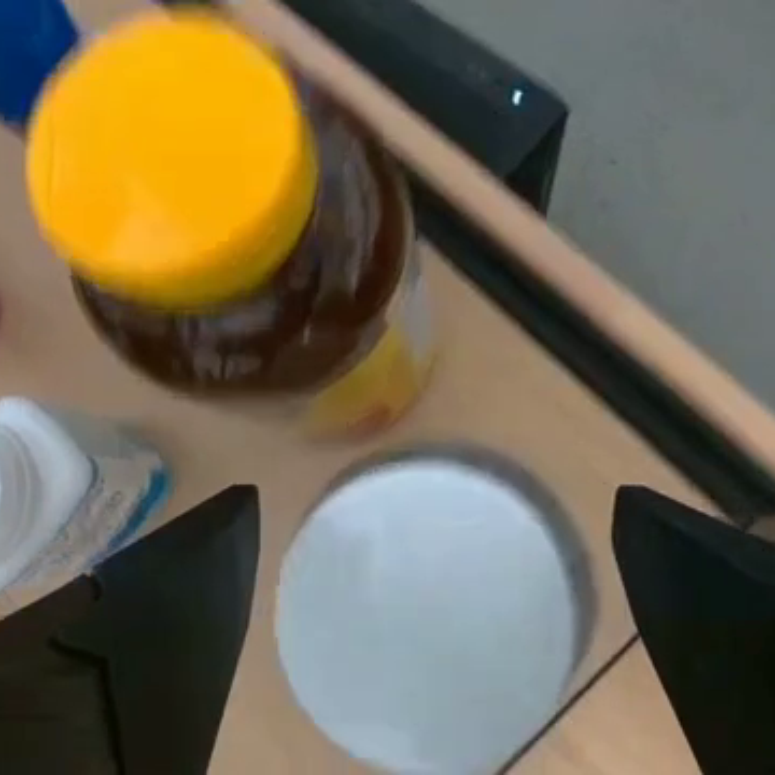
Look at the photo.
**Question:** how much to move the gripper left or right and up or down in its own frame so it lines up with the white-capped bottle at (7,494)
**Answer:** 9.9 centimetres left / 2.6 centimetres down.

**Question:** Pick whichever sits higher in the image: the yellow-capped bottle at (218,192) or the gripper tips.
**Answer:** The yellow-capped bottle at (218,192).

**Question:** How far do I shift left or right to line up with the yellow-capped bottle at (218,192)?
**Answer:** 3.6 centimetres left.

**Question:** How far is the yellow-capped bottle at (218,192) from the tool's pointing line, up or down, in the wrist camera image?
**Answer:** 4.6 centimetres up.

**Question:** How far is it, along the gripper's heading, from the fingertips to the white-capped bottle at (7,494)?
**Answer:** 5.0 centimetres.

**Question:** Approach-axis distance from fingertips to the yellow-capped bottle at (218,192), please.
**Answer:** 1.9 centimetres.

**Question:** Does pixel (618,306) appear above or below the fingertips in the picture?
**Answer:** Above.

